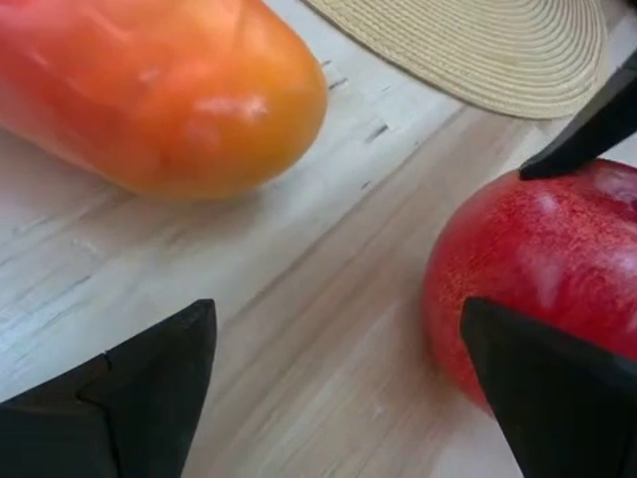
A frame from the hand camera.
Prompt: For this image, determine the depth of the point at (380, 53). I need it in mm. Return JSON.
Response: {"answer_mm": 204}

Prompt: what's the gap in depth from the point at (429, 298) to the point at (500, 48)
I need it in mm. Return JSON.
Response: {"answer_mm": 130}

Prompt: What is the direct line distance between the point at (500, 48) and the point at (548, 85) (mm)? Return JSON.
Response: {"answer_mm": 40}

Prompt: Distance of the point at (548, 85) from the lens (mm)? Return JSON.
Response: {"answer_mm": 274}

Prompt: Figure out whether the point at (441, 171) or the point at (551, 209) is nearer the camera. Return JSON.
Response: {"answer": "point at (551, 209)"}

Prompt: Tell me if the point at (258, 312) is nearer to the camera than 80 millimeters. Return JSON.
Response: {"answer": false}

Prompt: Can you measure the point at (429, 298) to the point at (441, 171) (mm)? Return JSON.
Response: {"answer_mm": 78}

